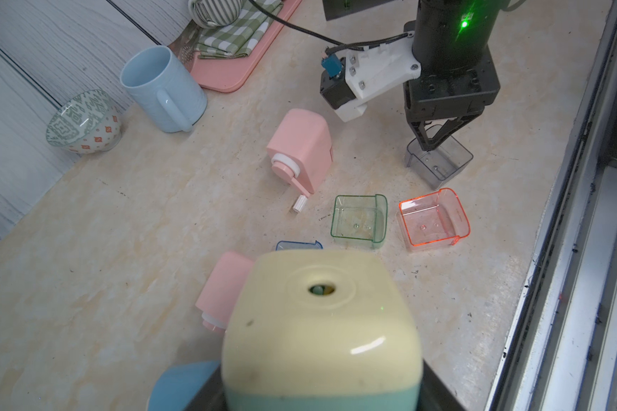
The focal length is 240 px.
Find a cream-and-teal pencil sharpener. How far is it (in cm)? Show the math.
Location: (323, 343)
Edges: (227, 330), (416, 330)
Size in pixels = 416 - 227 = 189 px
Real size ~ 4.7 cm
Distance from the camera = focal length * real size / size in pixels = 240 * 4.7 / 189 = 6.0 cm
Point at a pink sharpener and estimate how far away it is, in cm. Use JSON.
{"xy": [216, 301], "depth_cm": 22.8}
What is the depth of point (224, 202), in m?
0.336
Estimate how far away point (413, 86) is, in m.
0.198
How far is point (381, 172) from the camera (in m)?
0.313
